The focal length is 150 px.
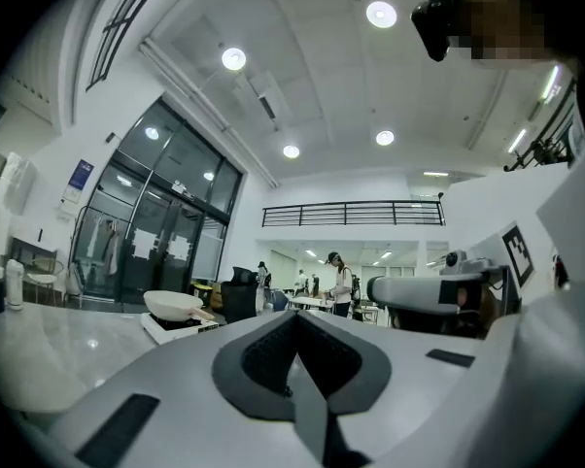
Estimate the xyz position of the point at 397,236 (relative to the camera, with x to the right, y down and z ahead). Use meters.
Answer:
(3.064, 0.050, 3.713)

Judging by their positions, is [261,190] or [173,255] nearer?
[173,255]

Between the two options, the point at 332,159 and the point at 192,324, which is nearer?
the point at 192,324

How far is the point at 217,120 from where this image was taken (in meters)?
3.228

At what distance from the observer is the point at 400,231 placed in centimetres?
373.0

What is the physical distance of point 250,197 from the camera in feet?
16.700

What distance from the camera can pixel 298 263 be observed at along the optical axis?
8235 millimetres

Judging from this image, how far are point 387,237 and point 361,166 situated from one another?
291.6 centimetres

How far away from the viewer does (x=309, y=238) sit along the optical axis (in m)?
4.682

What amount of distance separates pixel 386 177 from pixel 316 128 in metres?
3.030

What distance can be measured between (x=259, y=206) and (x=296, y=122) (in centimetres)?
334.1

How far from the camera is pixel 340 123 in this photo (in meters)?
4.267

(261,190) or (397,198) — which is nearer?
(397,198)

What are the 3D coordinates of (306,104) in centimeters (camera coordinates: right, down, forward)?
(41.5, -407.8, 374.9)

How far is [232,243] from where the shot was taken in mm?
4319

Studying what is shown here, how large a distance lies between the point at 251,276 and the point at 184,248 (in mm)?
2810

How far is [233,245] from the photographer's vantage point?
4358 millimetres
